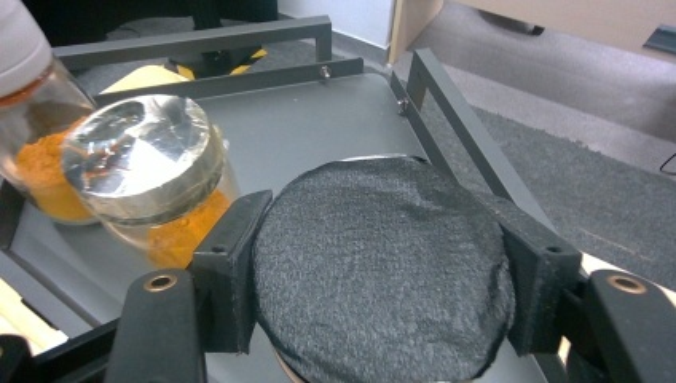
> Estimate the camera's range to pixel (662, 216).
Approximately 114.7 cm.
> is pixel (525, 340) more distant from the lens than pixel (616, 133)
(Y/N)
N
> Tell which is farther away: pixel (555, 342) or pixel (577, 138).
Pixel (577, 138) is further.
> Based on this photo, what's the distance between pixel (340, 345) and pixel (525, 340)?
approx 4.2 cm
